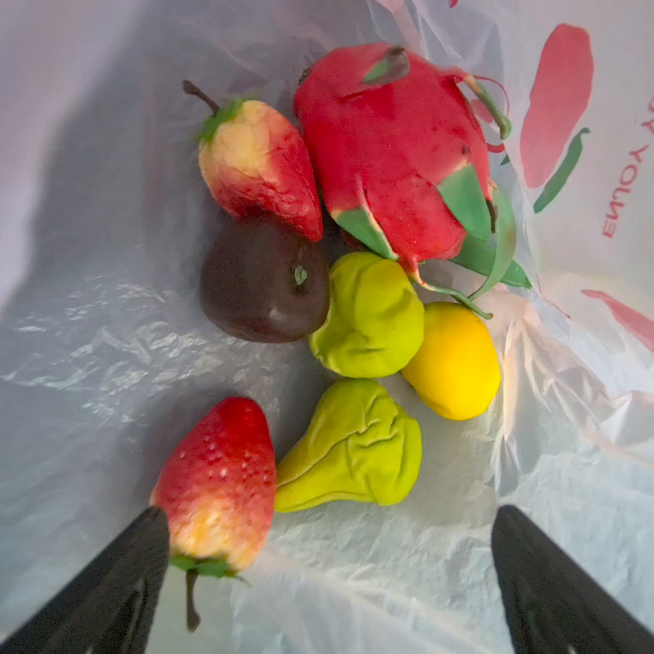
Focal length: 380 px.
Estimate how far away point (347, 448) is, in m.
0.194
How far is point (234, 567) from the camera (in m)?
0.155
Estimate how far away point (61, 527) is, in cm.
16.2
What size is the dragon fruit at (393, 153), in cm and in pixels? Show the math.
Real size ≈ 12.8 cm
Edge pixels: (294, 104), (512, 212)
Size in the image = sqrt((512 - 294)^2 + (212 - 104)^2) = 243 px
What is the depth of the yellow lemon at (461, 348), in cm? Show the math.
Real size ≈ 6.6 cm
Edge pixels: (438, 414), (474, 313)
Size in the image = sqrt((474 - 438)^2 + (414 - 313)^2) = 107 px
Depth = focal length * real size / size in the image = 380 * 6.6 / 107 = 23.4 cm
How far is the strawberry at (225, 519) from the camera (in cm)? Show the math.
Real size ≈ 5.3 cm
Edge pixels: (164, 467), (261, 549)
Size in the image = sqrt((261 - 164)^2 + (549 - 467)^2) = 127 px
Depth = focal length * real size / size in the image = 380 * 5.3 / 127 = 15.9 cm
